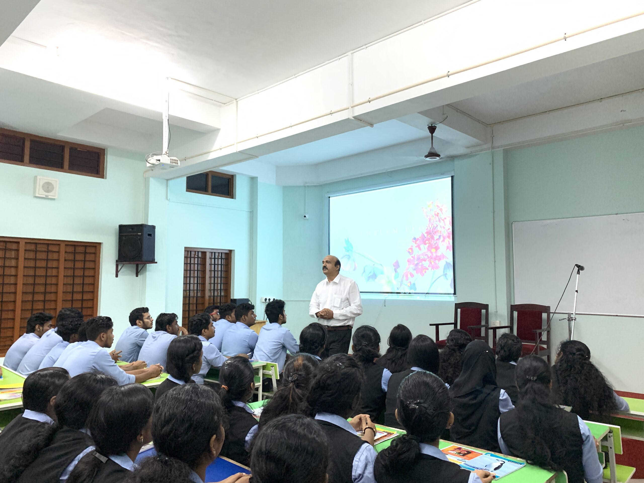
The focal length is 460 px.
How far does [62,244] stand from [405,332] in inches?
202

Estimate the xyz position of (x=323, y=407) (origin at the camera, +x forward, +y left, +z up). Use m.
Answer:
(1.79, -0.01, -0.65)

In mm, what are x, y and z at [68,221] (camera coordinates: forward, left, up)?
(6328, 3481, 274)

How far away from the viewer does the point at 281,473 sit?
3.57ft

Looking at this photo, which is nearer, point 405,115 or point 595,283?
point 405,115

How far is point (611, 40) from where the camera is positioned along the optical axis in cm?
305

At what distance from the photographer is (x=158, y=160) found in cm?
514

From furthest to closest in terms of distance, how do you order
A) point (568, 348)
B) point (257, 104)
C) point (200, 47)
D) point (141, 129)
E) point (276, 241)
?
1. point (276, 241)
2. point (141, 129)
3. point (257, 104)
4. point (200, 47)
5. point (568, 348)

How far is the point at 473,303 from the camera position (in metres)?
6.48

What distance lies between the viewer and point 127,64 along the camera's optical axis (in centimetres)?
491

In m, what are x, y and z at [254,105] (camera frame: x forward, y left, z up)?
(5.53, 0.81, 1.63)

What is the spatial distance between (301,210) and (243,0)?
5446 millimetres

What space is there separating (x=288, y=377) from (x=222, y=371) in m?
0.34

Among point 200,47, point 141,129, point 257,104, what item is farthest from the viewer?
point 141,129

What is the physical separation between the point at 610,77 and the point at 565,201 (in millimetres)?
1638

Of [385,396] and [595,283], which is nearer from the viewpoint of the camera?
[385,396]

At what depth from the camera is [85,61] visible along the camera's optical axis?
473 cm

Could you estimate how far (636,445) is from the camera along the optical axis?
125 inches

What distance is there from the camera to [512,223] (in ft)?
21.5

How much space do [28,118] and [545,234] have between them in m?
6.71

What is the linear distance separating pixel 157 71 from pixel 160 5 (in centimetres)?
137

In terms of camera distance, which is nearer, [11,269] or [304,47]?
[304,47]

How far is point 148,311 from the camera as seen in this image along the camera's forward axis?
16.9ft
